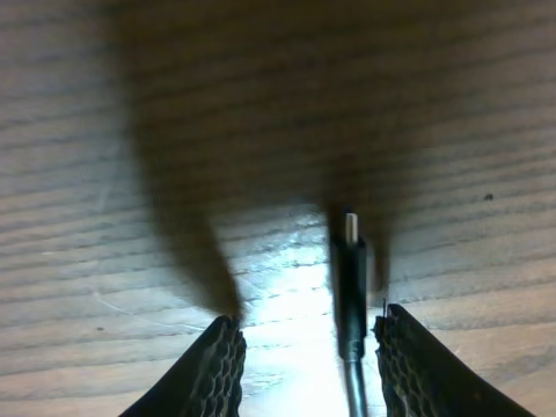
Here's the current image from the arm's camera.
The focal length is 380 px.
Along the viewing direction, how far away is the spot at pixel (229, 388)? Around 9.6 centimeters.
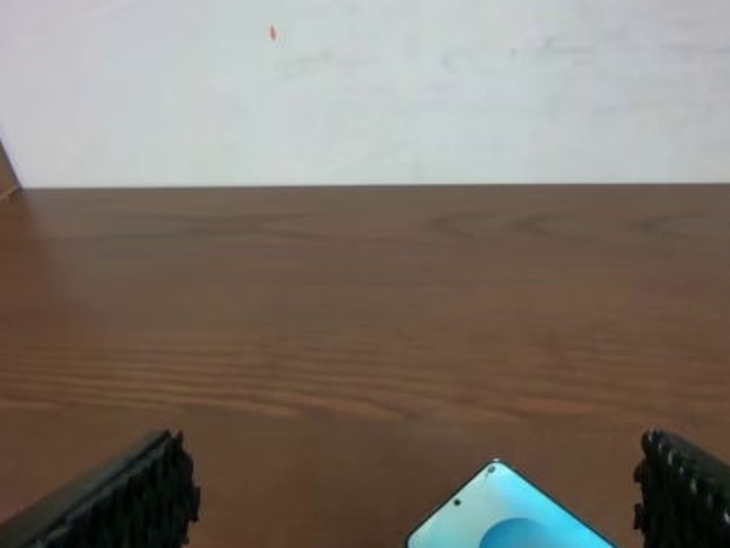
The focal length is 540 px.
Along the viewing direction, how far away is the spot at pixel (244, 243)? Around 53.1 centimeters.
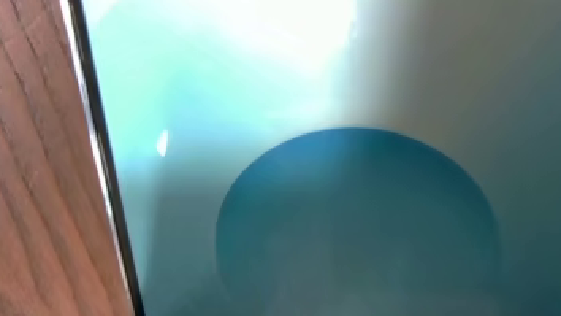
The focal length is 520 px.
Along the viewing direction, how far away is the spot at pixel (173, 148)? Around 7.0 centimeters.
